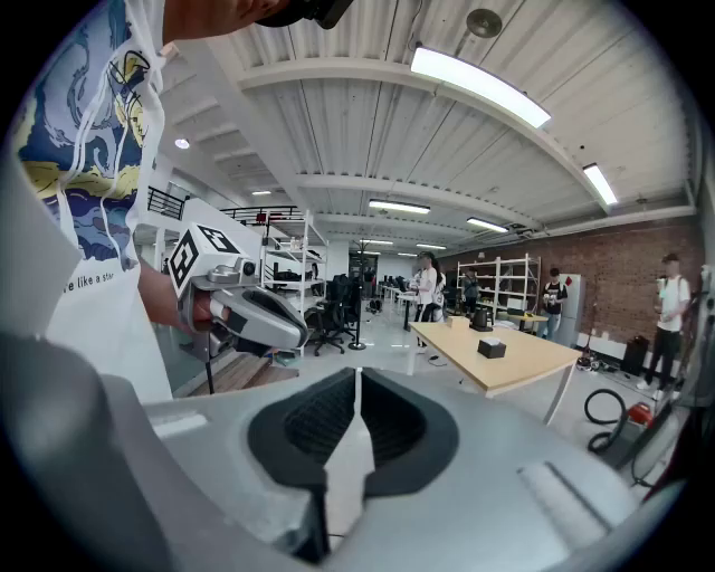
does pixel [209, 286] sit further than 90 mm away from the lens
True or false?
True

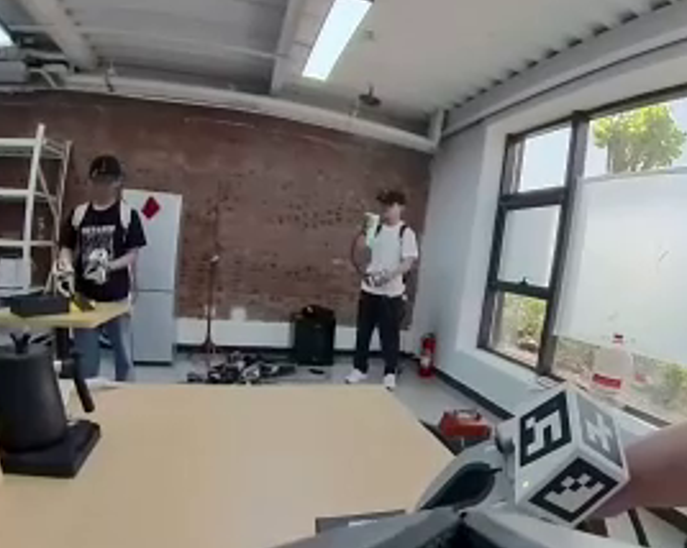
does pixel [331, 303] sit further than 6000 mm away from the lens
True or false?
False

